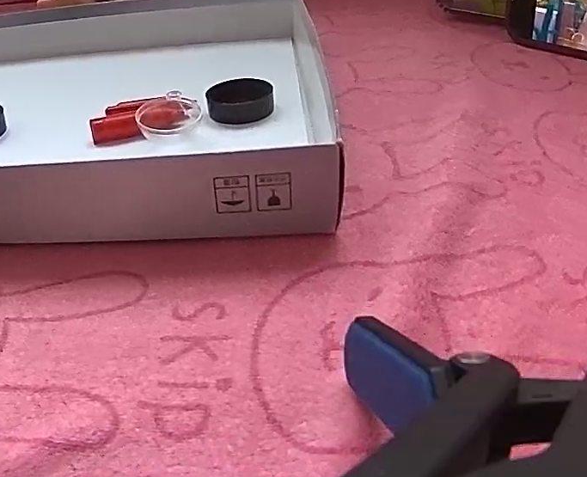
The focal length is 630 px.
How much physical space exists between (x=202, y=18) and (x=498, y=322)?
0.294 m

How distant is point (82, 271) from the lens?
0.217 m

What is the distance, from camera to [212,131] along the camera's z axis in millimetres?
301

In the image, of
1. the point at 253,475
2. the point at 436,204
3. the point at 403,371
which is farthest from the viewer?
the point at 436,204

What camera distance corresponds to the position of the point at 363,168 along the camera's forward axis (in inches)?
10.63

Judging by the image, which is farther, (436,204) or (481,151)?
(481,151)

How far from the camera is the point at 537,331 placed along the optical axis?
0.186m

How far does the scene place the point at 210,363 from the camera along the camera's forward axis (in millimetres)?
182

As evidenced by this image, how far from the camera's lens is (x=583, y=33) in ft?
1.197

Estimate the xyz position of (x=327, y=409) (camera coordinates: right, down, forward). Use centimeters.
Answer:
(1.0, 4.5, 16.7)

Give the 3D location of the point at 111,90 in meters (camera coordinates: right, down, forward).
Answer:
(-0.102, -0.084, 0.346)

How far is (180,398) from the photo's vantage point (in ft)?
0.561

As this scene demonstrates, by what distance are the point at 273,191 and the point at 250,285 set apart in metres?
0.034

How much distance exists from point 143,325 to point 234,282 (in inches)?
1.35

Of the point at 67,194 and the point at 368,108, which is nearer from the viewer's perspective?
the point at 67,194

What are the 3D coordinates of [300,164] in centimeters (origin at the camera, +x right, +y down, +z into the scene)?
(0.2, -2.4, 21.4)

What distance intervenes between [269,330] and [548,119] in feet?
0.635

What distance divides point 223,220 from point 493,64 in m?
0.224

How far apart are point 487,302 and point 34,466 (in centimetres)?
14.1

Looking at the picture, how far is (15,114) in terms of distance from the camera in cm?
32.7

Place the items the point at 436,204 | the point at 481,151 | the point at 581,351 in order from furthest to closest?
the point at 481,151 > the point at 436,204 > the point at 581,351

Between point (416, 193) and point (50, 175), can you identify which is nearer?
point (50, 175)

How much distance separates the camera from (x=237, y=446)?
157 millimetres
